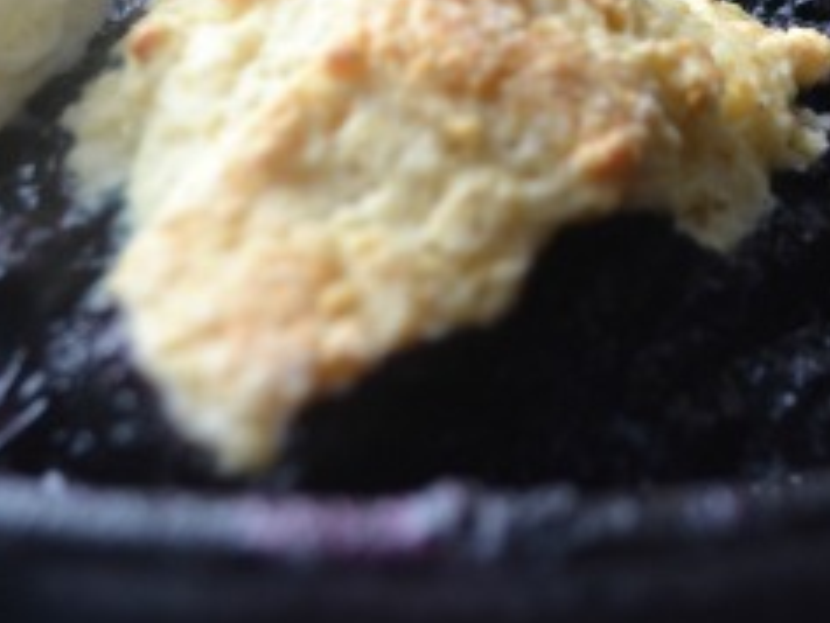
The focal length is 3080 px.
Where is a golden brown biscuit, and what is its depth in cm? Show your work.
Position in the image: (407, 138)
Endpoints: (127, 236), (828, 40)
Span in pixels = √((828 − 127)² + (236 − 40)²) = 728 px
Actual span ≈ 6.8 cm
Depth = focal length × actual span ÷ span in pixels = 3080 × 6.8 ÷ 728 = 28.8 cm
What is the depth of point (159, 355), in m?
0.271
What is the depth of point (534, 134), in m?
0.286
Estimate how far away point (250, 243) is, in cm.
27.6
